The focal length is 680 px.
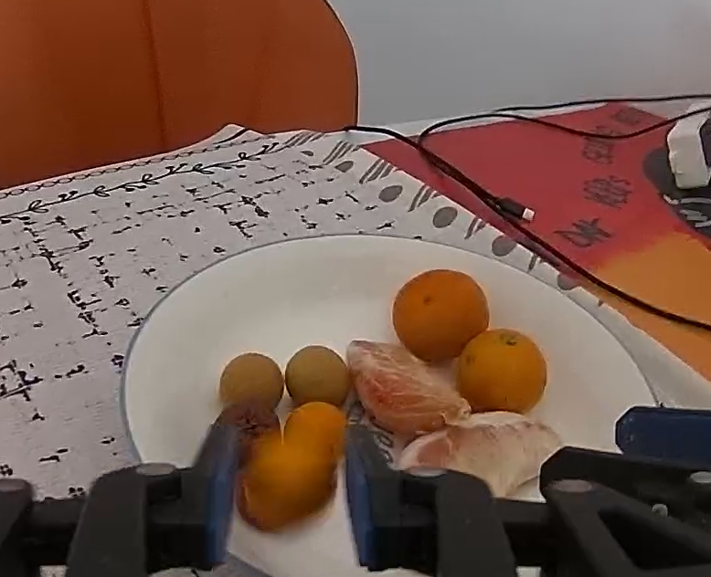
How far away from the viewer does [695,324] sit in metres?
0.378

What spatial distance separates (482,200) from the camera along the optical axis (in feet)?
1.544

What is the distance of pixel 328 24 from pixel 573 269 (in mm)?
508

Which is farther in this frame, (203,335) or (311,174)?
(311,174)

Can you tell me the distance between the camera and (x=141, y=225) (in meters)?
0.375

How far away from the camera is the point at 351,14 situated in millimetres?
1184

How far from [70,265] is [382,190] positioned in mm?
212

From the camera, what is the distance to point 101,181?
0.431 metres

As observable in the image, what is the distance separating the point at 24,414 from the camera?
0.246m

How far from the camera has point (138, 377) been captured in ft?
0.756

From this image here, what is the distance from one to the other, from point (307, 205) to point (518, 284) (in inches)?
6.35

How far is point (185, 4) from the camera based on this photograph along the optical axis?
0.717m

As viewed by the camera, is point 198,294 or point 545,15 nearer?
point 198,294

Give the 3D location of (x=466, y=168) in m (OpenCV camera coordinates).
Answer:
(0.089, -0.095, 0.532)

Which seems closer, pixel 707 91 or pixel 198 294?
pixel 198 294

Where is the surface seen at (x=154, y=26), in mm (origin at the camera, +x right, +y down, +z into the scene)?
(-223, -297, 706)

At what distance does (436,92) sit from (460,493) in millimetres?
1059

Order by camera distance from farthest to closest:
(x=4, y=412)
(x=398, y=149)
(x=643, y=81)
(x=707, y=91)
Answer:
(x=643, y=81) → (x=707, y=91) → (x=398, y=149) → (x=4, y=412)

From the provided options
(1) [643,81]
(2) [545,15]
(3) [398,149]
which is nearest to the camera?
(3) [398,149]

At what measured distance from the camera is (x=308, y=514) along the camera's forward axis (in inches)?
8.59

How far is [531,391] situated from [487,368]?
0.021m

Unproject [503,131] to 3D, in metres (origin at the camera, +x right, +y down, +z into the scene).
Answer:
(0.141, -0.148, 0.621)

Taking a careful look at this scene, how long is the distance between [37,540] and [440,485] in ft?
0.196
